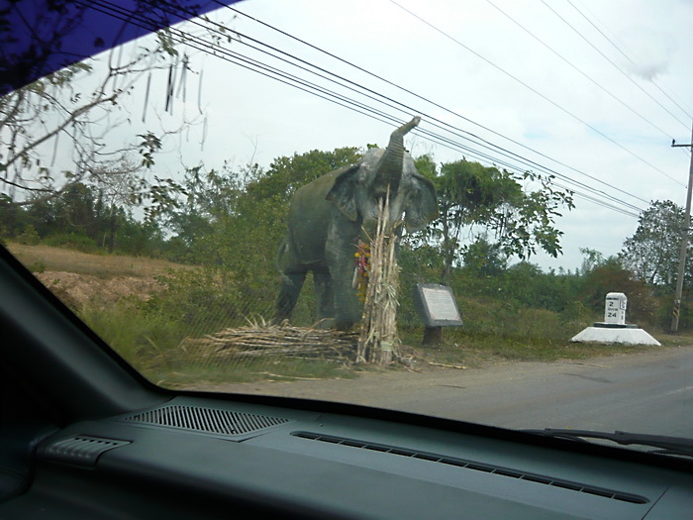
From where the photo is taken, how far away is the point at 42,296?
2.54 metres

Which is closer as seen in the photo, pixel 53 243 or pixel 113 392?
pixel 113 392

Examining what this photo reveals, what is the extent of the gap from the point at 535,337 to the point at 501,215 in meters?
1.22

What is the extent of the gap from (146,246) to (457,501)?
288cm

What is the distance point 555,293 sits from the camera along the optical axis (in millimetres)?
5215

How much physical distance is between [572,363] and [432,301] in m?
2.17

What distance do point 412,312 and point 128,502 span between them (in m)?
5.61

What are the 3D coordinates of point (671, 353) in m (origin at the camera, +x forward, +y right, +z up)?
(4.88, 2.38, -0.68)

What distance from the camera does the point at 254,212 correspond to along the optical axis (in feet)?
23.6

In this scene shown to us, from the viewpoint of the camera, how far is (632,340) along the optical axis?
5.88 metres

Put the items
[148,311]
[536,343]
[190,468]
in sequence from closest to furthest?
[190,468]
[148,311]
[536,343]

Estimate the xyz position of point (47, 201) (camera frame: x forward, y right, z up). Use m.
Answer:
(3.12, -1.40, 0.27)

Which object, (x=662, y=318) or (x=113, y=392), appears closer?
(x=113, y=392)

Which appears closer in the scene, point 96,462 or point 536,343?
point 96,462

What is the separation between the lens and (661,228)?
13.0 ft

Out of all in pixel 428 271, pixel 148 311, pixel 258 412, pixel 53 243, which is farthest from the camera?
pixel 428 271

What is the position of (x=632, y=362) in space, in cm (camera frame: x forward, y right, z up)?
(506, 216, -77)

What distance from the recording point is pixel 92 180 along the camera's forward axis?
3336mm

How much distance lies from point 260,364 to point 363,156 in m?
4.62

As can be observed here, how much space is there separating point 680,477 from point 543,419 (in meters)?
1.55

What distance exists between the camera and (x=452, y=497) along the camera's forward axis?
1.71 metres

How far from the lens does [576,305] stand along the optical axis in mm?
5863

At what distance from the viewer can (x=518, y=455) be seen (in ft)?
6.59
